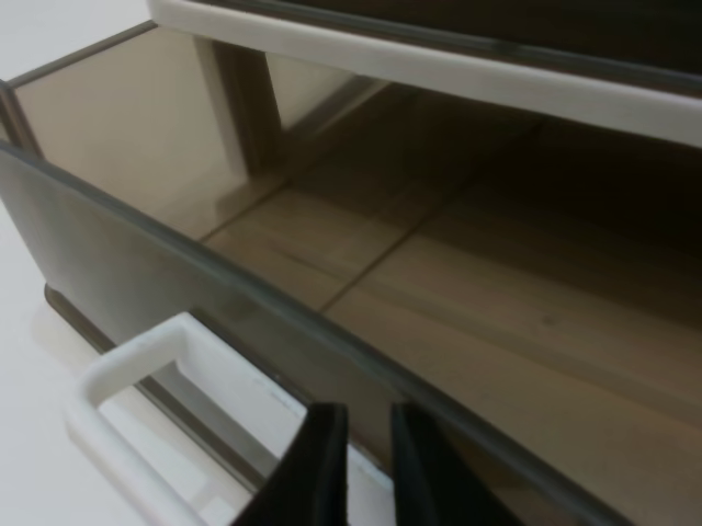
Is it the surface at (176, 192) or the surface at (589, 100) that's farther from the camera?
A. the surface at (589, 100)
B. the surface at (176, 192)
B
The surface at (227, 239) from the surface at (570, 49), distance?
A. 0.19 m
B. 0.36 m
A
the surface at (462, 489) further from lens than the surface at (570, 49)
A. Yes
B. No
B
